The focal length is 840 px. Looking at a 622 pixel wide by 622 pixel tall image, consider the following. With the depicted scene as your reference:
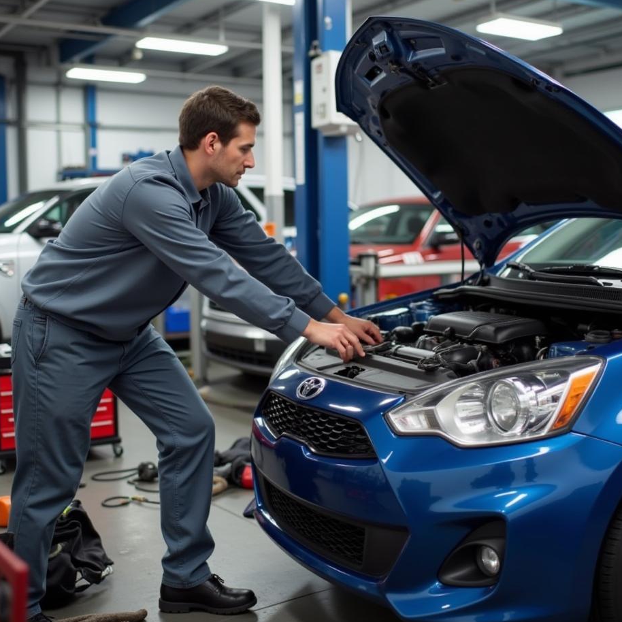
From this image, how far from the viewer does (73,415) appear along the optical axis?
2441mm

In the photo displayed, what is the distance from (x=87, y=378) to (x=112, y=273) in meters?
0.32

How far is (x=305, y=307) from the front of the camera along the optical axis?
117 inches

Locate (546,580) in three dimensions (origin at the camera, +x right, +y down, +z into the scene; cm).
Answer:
(55, 63, 197)

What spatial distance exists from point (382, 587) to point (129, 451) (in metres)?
2.95

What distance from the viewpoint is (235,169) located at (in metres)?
2.57

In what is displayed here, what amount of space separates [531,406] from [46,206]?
5424 millimetres

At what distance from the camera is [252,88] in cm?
1826

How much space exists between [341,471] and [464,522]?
346 millimetres

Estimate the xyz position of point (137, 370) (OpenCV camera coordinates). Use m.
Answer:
(-0.55, 0.19, 2.65)

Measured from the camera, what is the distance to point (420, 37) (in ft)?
8.43

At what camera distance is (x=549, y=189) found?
2967 millimetres

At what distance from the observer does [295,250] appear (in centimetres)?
696

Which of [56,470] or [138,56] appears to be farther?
[138,56]

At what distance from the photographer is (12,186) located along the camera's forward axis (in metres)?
16.0

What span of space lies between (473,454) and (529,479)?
14cm

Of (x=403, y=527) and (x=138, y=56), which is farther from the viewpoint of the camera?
(x=138, y=56)

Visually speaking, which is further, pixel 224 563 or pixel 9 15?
pixel 9 15

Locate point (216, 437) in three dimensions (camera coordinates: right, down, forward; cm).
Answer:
(-57, 76, 509)

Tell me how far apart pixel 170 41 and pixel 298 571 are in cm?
986

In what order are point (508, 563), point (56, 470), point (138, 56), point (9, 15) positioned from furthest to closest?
1. point (138, 56)
2. point (9, 15)
3. point (56, 470)
4. point (508, 563)

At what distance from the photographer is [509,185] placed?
10.2 ft

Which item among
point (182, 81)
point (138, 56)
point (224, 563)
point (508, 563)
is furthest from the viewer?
point (182, 81)
